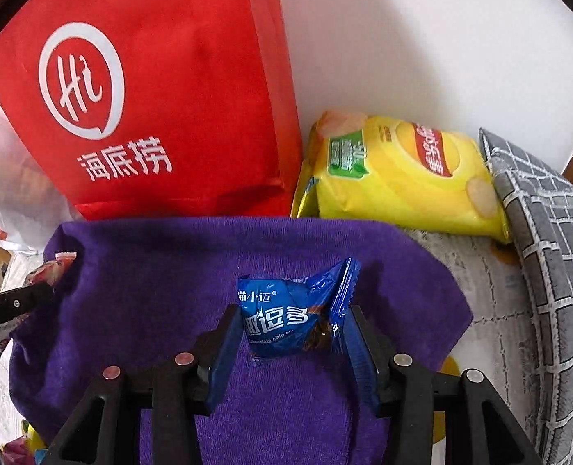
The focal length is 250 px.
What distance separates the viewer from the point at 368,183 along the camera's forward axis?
16.0cm

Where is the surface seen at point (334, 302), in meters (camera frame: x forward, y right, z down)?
(0.109, 0.022, 0.031)

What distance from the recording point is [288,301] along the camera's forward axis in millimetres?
106

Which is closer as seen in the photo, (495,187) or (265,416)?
(265,416)

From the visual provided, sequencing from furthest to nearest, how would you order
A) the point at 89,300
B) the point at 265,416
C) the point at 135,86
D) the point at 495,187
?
the point at 89,300 > the point at 495,187 > the point at 265,416 > the point at 135,86

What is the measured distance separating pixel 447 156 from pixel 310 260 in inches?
5.50

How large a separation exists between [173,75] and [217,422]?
0.19m

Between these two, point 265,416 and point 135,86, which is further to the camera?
point 265,416

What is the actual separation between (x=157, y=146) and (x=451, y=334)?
0.20 meters

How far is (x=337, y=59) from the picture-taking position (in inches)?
7.33

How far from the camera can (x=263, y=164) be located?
13.3cm

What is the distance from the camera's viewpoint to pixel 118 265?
0.624 ft

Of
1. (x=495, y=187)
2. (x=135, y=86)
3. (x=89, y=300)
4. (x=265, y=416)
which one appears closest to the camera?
(x=135, y=86)

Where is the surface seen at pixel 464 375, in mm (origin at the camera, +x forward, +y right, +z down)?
(57, 58, 46)

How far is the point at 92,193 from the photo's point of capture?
17.0 centimetres

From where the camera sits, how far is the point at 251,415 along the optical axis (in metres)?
0.12

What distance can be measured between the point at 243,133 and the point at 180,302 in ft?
0.41

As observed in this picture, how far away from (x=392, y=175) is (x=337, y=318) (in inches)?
4.24

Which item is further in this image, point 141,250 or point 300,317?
point 141,250

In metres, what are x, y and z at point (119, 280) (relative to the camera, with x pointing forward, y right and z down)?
(0.183, -0.147, 0.039)

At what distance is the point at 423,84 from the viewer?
0.622 feet

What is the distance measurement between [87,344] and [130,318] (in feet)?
0.19

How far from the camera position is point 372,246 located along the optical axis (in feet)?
0.47
